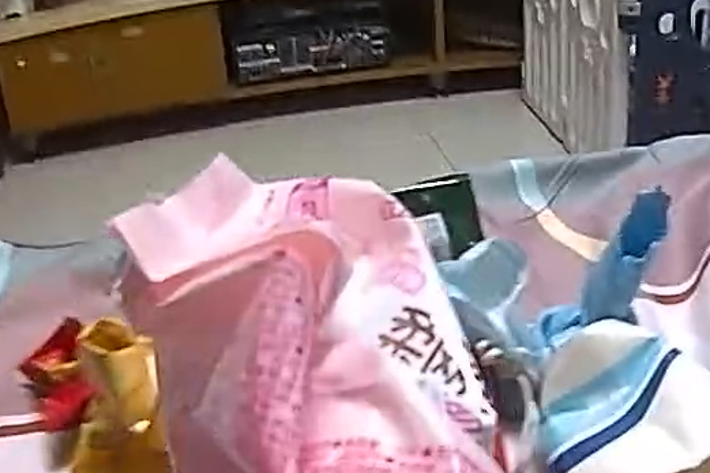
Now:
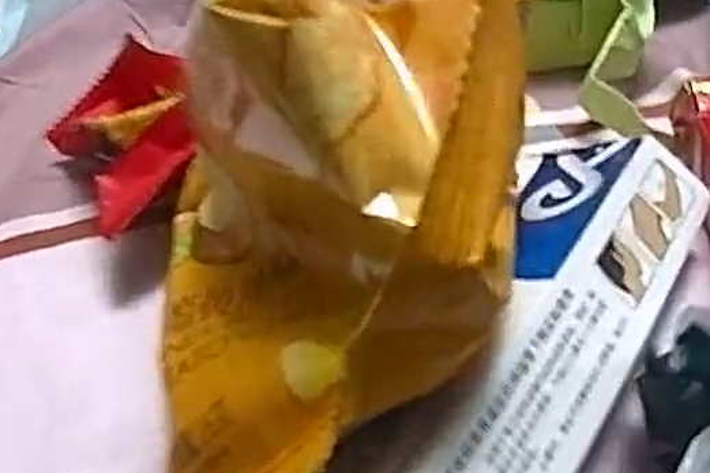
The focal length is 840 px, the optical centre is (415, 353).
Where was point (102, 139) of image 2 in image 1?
[51, 377]
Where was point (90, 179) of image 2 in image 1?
[42, 397]
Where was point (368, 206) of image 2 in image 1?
[131, 426]
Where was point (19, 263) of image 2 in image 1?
out of view
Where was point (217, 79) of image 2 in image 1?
[84, 370]
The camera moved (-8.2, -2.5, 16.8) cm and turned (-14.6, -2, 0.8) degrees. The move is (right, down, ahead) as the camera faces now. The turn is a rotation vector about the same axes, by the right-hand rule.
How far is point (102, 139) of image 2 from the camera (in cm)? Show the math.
In image 1: (51, 377)
Lens distortion: too large to triangulate
Estimated depth ≈ 22.9 cm
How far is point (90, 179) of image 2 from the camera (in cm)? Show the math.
In image 1: (42, 397)
Lens distortion: too large to triangulate
Estimated depth ≈ 24.6 cm
